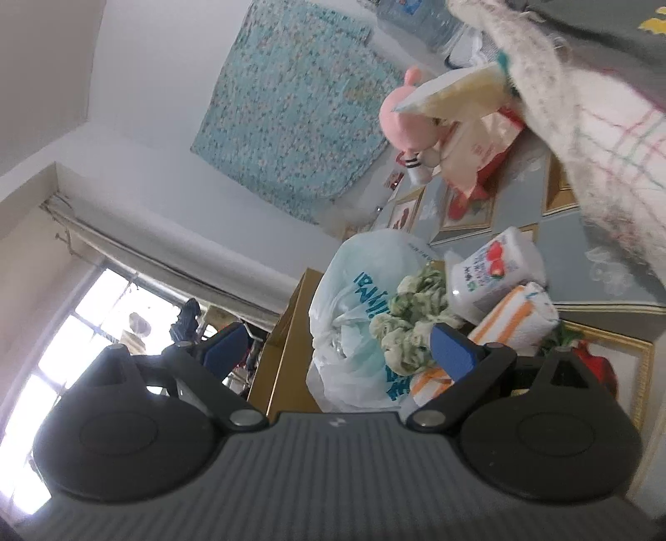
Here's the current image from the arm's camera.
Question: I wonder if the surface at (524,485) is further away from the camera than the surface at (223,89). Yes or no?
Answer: No.

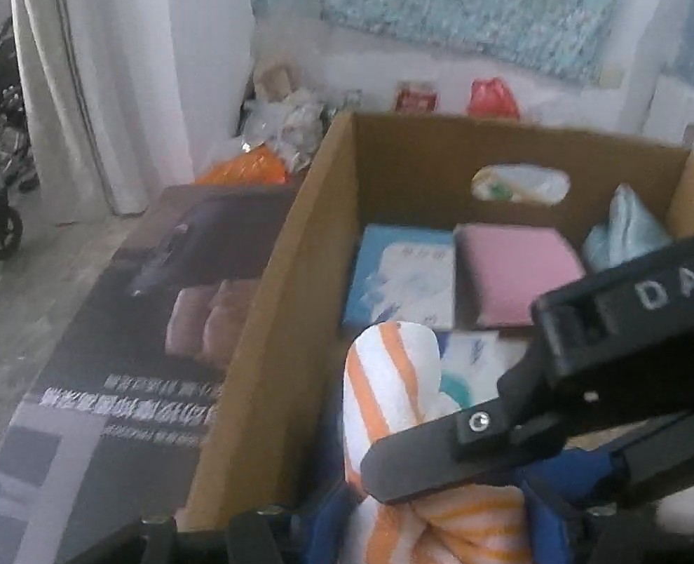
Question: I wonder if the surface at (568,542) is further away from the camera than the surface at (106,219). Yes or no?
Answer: No.

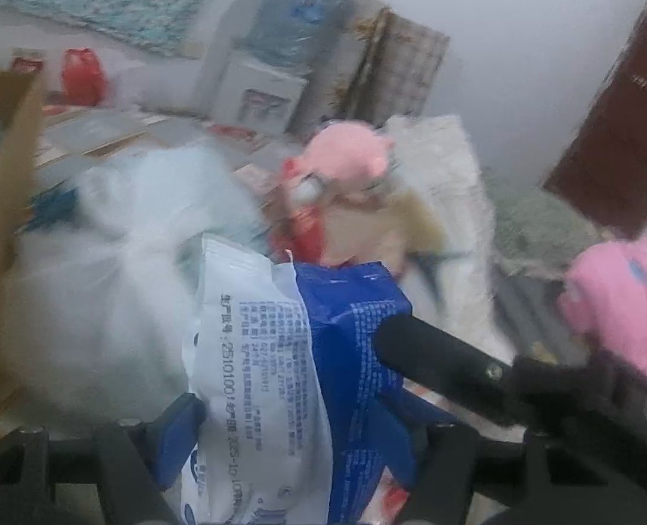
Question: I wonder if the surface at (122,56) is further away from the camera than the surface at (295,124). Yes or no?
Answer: No.

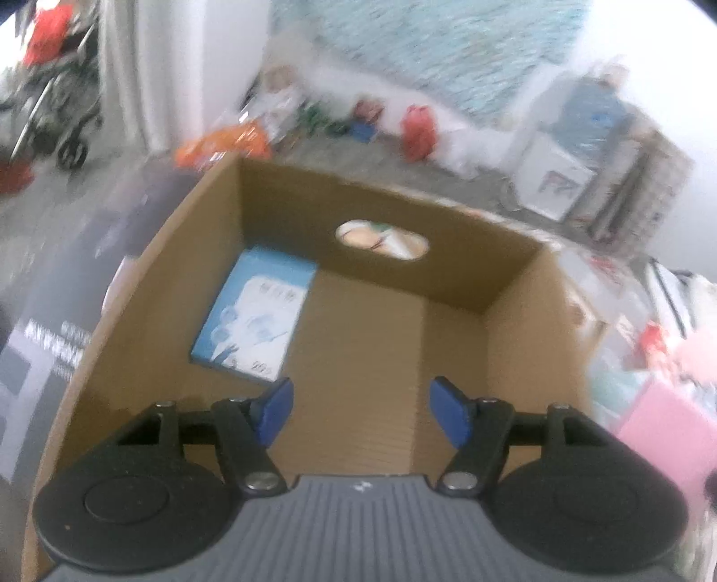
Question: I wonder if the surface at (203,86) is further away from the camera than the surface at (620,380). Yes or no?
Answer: Yes.

